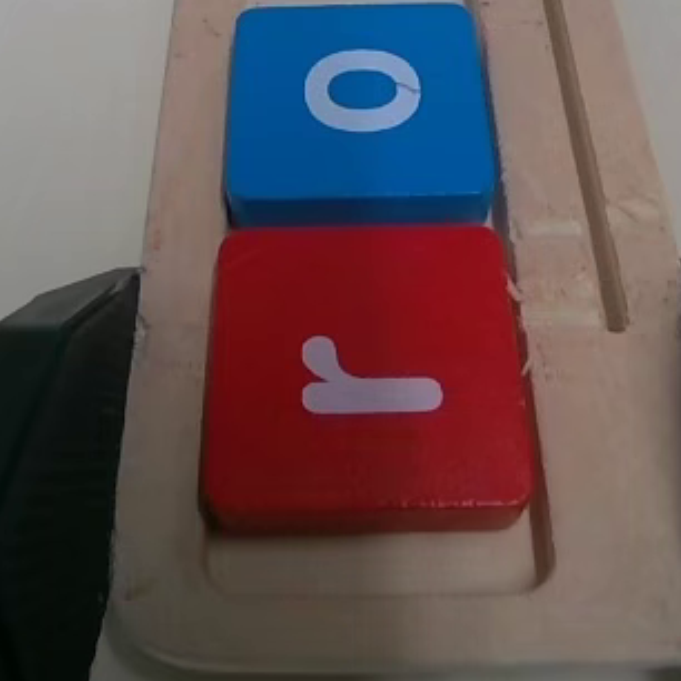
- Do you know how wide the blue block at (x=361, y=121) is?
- 0.032 meters or so.
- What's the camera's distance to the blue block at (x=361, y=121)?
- Roughly 0.109 meters from the viewpoint.
